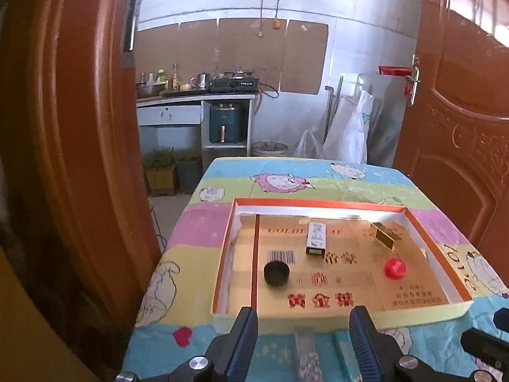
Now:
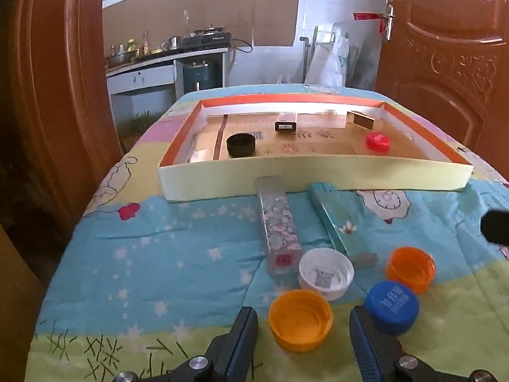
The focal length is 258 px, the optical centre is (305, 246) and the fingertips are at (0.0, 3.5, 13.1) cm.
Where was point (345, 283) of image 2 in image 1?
out of view
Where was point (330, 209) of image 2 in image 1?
[349, 362]
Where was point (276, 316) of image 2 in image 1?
out of view
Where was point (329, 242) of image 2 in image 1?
out of view
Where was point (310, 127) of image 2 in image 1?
[337, 247]
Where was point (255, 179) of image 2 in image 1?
[292, 327]
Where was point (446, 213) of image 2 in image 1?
[440, 350]
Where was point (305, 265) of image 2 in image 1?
out of view
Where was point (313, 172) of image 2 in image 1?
[338, 321]
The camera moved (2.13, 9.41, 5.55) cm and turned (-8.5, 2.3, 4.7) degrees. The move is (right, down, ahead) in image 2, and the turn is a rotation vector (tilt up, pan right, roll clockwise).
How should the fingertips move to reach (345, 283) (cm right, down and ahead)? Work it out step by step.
In image 1: out of view, so can't triangulate
Depth: about 13.6 cm
Right of the camera = (x - centre x) * depth / focal length = (345 - 305) * 13.6 / 258 = 2.1 cm
Down from the camera = (y - centre y) * depth / focal length = (283 - 246) * 13.6 / 258 = 2.0 cm
From the fingertips = (right, down, depth) - fingertips = (2.1, 2.0, 13.6) - (0.0, 3.5, 13.1) = (2.1, -1.5, 0.5) cm
Between the fingers? maybe
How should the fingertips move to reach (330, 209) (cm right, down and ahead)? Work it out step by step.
In image 1: (349, 362)
Lens distortion: too large to triangulate
Depth: about 18.0 cm
Right of the camera = (x - centre x) * depth / focal length = (330 - 305) * 18.0 / 258 = 1.7 cm
Down from the camera = (y - centre y) * depth / focal length = (209 - 246) * 18.0 / 258 = -2.6 cm
From the fingertips = (right, down, depth) - fingertips = (1.7, -2.6, 18.0) - (0.0, 3.5, 13.1) = (1.7, -6.1, 4.9) cm
Between the fingers? no
